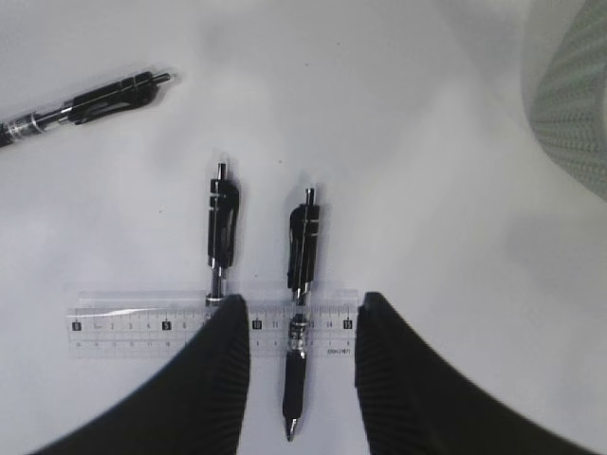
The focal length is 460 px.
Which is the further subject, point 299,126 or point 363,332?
point 299,126

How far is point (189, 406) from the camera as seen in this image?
0.230ft

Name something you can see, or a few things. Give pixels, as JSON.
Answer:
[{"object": "clear plastic ruler", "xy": [133, 322]}]

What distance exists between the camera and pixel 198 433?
0.07 m

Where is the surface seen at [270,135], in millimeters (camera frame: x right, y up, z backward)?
(-19, 41, -254)

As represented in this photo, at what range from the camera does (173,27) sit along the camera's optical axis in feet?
0.82

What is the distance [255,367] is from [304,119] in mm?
144

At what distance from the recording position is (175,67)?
252mm

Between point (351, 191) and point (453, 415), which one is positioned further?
point (351, 191)

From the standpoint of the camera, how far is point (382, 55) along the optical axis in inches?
9.69

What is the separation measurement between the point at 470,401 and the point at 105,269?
0.24 metres

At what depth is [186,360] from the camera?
8.5 centimetres

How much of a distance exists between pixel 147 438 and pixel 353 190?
20.4cm

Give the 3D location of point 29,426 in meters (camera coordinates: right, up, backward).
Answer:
(-0.167, -0.131, -0.283)

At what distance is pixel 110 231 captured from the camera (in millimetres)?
265

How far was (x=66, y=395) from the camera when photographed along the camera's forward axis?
0.28 m

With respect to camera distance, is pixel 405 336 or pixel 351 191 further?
pixel 351 191

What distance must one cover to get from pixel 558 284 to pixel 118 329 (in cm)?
24.6
